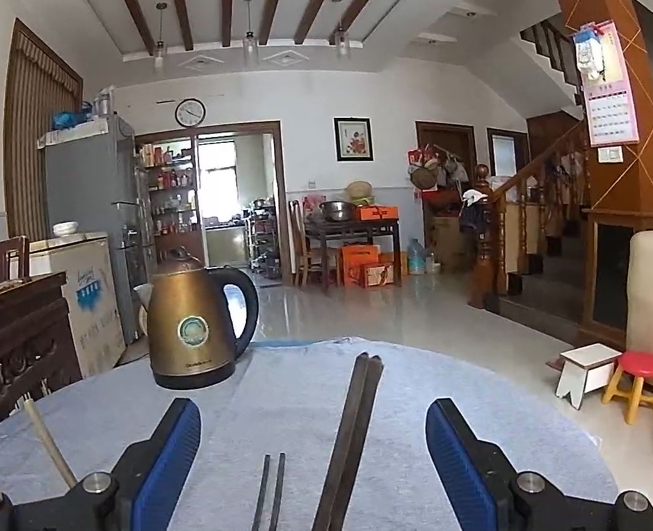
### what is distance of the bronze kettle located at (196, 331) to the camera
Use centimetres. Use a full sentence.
Measured from the camera, the bronze kettle located at (196, 331) is 62.0 cm away.

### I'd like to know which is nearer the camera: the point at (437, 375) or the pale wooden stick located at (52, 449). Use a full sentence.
Between the pale wooden stick located at (52, 449) and the point at (437, 375), the nearer to the camera turns out to be the pale wooden stick located at (52, 449).

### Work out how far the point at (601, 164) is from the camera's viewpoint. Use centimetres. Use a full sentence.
Relative to the camera, the point at (601, 164) sits at a depth of 178.8 cm.

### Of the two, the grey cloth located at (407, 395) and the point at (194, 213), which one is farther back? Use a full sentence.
Comparing the grey cloth located at (407, 395) with the point at (194, 213), the object at greater depth is the point at (194, 213).

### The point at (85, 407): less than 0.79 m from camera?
yes

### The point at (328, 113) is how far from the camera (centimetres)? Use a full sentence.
Looking through the camera, the point at (328, 113) is about 476.9 cm away.

